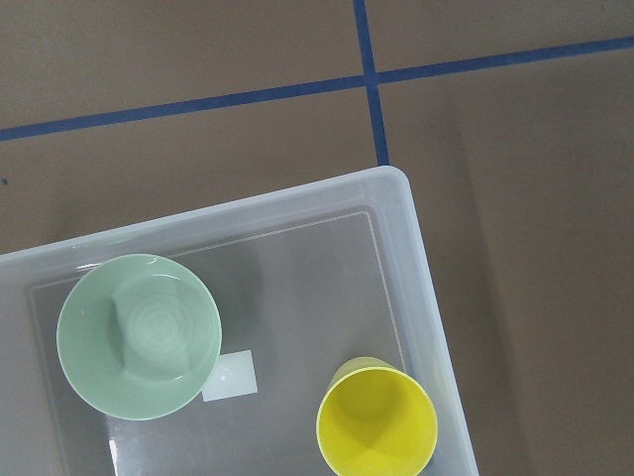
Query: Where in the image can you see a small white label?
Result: (230,377)
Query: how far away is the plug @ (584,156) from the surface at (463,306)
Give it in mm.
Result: not in the image
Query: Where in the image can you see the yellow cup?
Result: (377,428)
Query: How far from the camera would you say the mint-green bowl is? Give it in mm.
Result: 375
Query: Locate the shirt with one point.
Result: not found
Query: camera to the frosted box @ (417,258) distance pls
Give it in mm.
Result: 284
